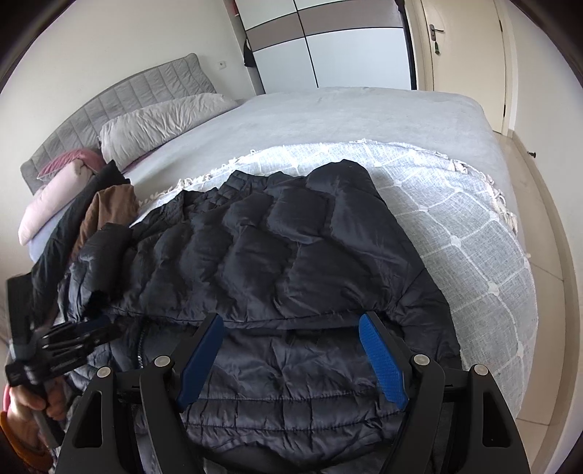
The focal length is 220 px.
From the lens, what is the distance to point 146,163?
88.5 centimetres

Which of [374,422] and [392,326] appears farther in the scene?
[392,326]

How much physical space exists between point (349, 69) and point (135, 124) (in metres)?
1.759

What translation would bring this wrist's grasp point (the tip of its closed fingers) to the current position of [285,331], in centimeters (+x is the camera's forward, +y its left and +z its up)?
(3.9, 0.7, -2.5)

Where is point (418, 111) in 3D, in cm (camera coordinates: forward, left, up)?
(53.8, -41.1, 46.0)

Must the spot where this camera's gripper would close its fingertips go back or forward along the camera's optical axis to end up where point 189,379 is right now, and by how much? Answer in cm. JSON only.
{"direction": "back", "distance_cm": 6.3}

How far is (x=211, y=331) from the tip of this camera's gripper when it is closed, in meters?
0.052

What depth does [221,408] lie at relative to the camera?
0.458ft

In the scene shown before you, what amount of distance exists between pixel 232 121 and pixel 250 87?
1.679m

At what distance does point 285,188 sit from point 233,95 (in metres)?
2.310

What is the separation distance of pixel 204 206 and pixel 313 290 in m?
0.273

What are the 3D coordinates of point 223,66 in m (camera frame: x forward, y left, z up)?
(1.626, 0.698, 1.897)

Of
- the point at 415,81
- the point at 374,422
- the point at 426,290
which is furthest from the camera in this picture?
the point at 415,81

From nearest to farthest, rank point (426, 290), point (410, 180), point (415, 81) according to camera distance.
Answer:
point (426, 290) < point (410, 180) < point (415, 81)

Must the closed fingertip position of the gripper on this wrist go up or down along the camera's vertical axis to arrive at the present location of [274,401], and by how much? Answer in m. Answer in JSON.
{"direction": "down", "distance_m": 0.071}

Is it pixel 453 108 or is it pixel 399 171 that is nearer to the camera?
pixel 399 171

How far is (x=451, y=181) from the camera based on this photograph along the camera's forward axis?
0.858 feet

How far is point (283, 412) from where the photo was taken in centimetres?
13.0

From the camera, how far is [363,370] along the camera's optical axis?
137mm

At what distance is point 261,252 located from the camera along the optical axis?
0.696ft

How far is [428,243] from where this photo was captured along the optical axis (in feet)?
0.726

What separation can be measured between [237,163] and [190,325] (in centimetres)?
39.0

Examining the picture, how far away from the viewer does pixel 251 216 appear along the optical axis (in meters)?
0.257

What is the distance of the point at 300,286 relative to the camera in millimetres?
179

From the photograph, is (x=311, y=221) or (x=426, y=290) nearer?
(x=426, y=290)

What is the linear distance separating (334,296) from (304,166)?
29.5 centimetres

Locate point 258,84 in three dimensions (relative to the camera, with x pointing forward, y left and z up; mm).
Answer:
(2032, 389, 1930)
